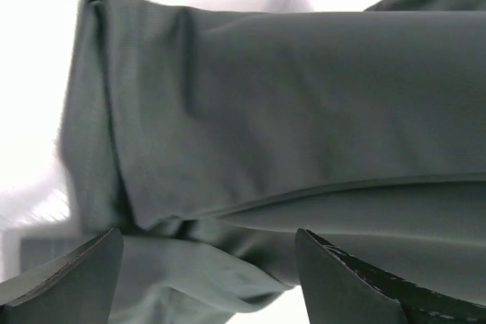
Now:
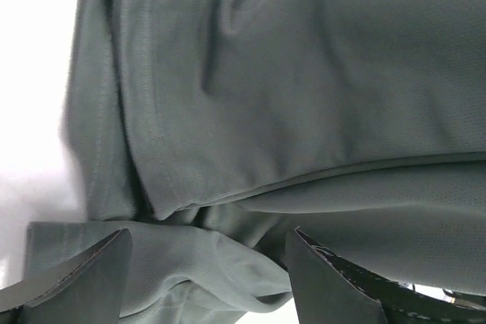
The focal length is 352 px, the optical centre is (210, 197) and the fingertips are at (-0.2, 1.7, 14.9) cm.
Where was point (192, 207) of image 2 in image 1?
[177, 220]
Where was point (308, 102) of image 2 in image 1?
[284, 125]
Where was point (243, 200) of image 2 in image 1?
[227, 216]
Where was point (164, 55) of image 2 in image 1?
[150, 84]
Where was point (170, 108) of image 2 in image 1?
[156, 129]
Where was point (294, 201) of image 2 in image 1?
[275, 219]
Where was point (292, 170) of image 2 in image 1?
[272, 188]
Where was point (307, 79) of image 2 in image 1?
[281, 104]
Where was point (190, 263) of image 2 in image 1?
[177, 271]
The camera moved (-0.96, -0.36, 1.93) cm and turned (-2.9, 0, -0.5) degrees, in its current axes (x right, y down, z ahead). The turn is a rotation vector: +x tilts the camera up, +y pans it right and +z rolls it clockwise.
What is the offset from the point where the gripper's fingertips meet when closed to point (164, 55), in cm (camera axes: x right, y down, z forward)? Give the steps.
Same point in image 1: (150, 84)
Lens distortion: small
With the camera's turn undone = (150, 84) rotated by (2.9, 0, 0.5) degrees = (150, 63)
Shift in x = 150 − 164 = -14 px
Pixels from centre = 150 − 210 = -60 px
Depth = (focal length × move right − pixels from centre × move ahead) / shift = (352 × (-0.96) − (-60) × 1.93) / (-14) = (-337.92 − (-115.8)) / (-14) = -222.12 / (-14) = 15.9 cm
Right of the camera = (x − centre x) × depth / focal length = (164 − 210) × 15.9 / 352 = -2.1 cm
Down from the camera = (y − centre y) × depth / focal length = (55 − 197) × 15.9 / 352 = -6.4 cm
From the fingertips = (right, down, depth) − fingertips = (-2.1, -6.4, 15.9) − (-0.2, 1.7, 14.9) = (-1.9, -8.1, 1.0) cm
Between the fingers? no
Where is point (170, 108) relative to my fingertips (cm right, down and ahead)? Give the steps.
Same point in image 1: (156, 129)
Lens distortion: small
With the camera's turn undone = (156, 129) rotated by (2.9, 0, 0.5) degrees = (156, 110)
Shift in x = 156 − 170 = -14 px
Pixels from centre = 156 − 210 = -54 px
Depth = (focal length × move right − pixels from centre × move ahead) / shift = (352 × (-0.96) − (-54) × 1.93) / (-14) = (-337.92 − (-104.22)) / (-14) = -233.7 / (-14) = 16.7 cm
Right of the camera = (x − centre x) × depth / focal length = (170 − 210) × 16.7 / 352 = -1.9 cm
Down from the camera = (y − centre y) × depth / focal length = (108 − 197) × 16.7 / 352 = -4.2 cm
From the fingertips = (right, down, depth) − fingertips = (-1.9, -4.2, 16.7) − (-0.2, 1.7, 14.9) = (-1.7, -5.9, 1.8) cm
Between the fingers? no
